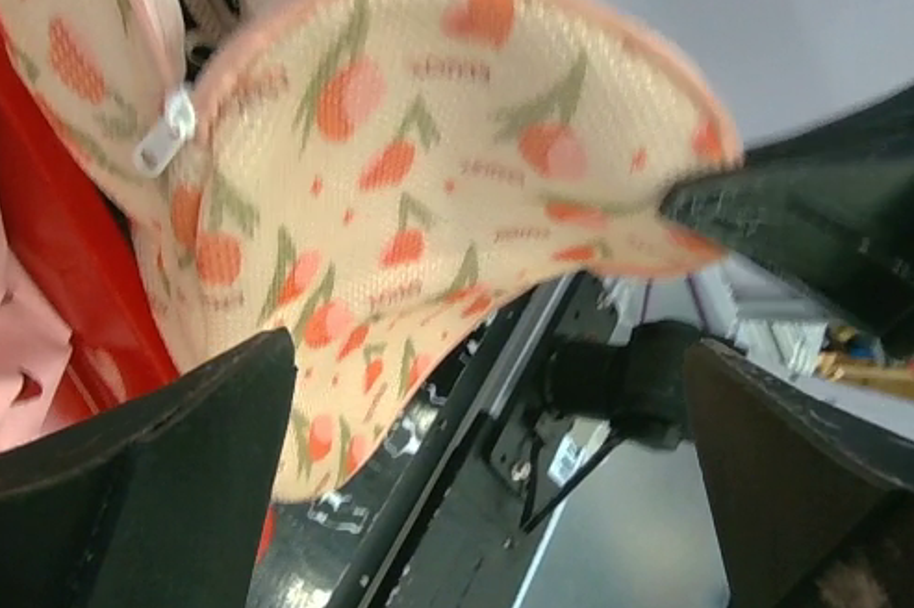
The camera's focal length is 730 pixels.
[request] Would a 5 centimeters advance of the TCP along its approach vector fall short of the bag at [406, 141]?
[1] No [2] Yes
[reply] 2
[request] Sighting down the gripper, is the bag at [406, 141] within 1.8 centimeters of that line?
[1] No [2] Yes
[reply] 1
